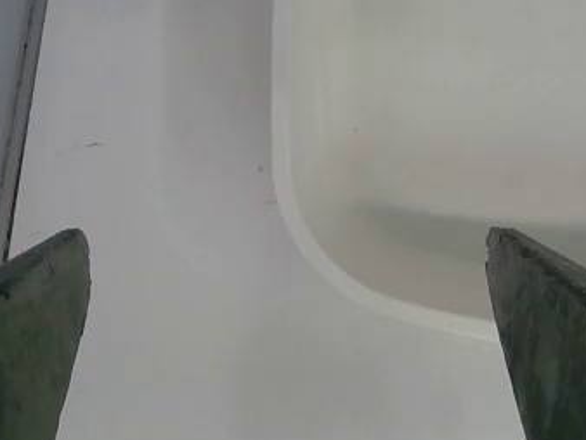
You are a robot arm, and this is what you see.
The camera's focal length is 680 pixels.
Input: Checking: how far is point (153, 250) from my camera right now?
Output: About 42.3 centimeters.
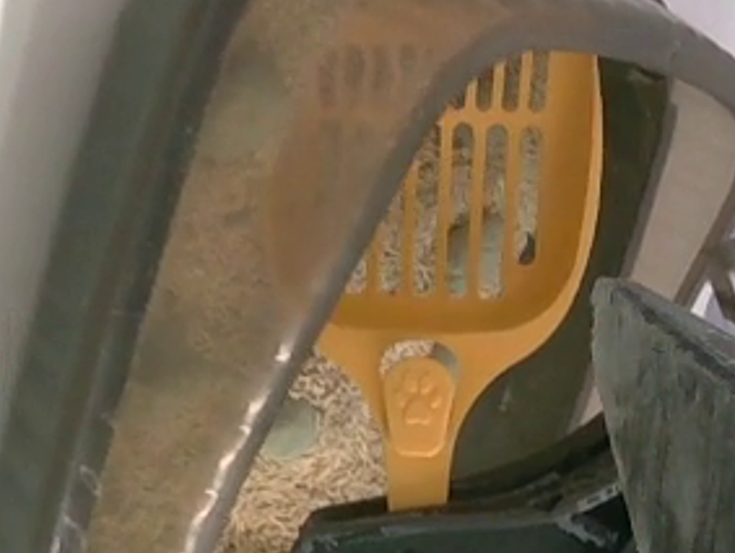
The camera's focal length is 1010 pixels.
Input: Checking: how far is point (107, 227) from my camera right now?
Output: About 24.7 centimeters.
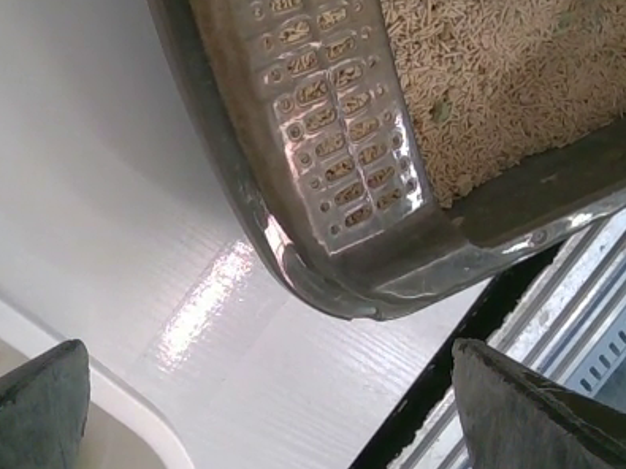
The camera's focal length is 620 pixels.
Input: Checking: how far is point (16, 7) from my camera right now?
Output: About 22.7 centimeters.
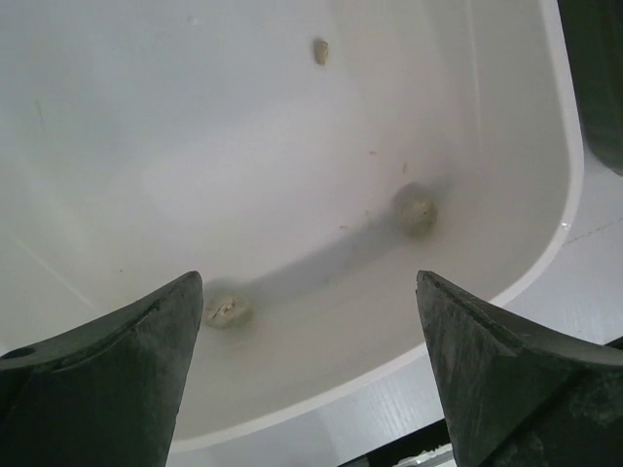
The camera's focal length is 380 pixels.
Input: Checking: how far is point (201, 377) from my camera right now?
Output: About 26.0 centimeters.
